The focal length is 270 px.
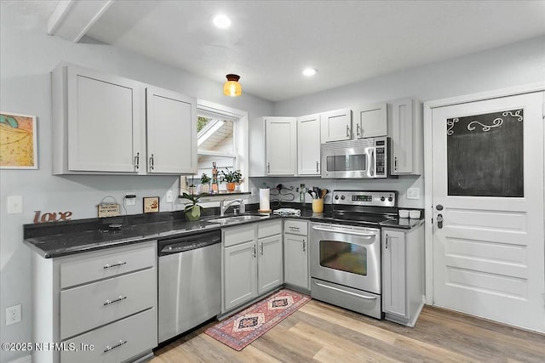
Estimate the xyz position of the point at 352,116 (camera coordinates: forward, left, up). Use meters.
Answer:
(3.19, -0.94, 0.77)

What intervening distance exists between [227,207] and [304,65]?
6.30ft

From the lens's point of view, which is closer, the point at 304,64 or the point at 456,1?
the point at 456,1

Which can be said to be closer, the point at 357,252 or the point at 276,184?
the point at 357,252

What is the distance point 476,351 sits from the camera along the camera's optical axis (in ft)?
7.00

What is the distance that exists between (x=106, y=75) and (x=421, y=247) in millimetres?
3403

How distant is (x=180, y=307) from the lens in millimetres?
2250

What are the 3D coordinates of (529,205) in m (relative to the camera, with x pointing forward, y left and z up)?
(2.45, -2.30, -0.21)

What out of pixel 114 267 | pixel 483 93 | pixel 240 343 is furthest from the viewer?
pixel 483 93

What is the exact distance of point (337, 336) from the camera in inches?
93.1

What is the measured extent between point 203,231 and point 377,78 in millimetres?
2712

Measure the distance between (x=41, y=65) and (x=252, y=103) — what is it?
241 centimetres

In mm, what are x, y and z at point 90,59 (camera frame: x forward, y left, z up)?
(2346, 1565, 1056)

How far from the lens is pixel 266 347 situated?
2213mm

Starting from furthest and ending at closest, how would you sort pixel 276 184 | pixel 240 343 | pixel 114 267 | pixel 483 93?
pixel 276 184 > pixel 483 93 > pixel 240 343 > pixel 114 267

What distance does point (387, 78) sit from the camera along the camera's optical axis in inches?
128

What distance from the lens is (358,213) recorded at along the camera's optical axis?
3.39 m

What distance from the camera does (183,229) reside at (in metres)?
2.34

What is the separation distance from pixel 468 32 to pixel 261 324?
10.4ft

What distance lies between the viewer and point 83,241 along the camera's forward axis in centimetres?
187

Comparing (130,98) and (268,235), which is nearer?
(130,98)

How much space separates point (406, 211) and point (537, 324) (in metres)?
1.41

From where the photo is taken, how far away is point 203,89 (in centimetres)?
325
